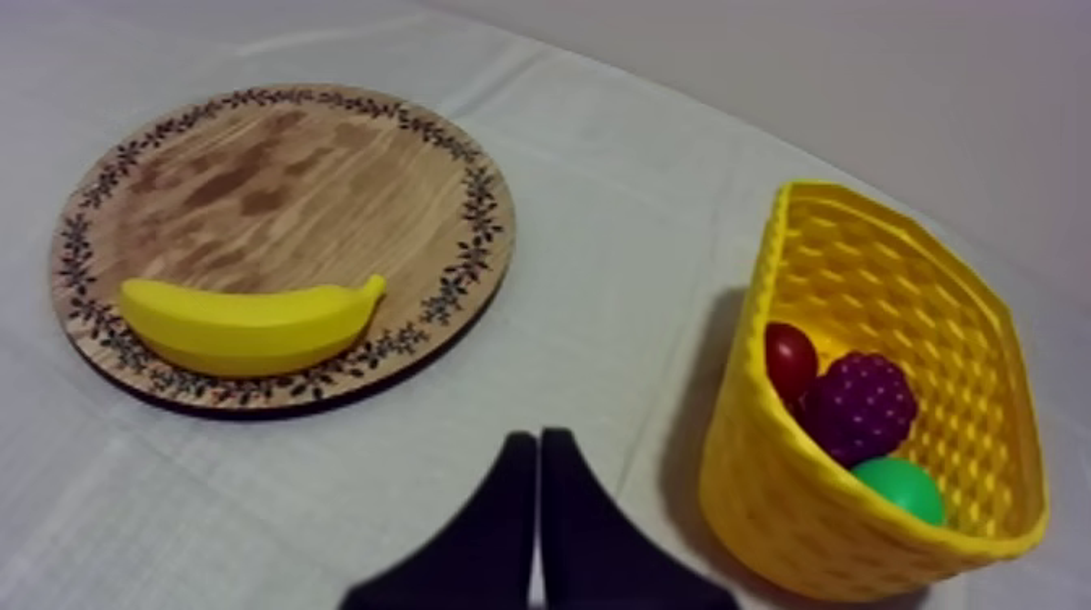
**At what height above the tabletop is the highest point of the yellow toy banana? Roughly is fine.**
40 mm.

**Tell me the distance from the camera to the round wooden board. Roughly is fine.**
379 mm.

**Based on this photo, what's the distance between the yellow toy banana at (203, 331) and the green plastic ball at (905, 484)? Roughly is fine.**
343 mm.

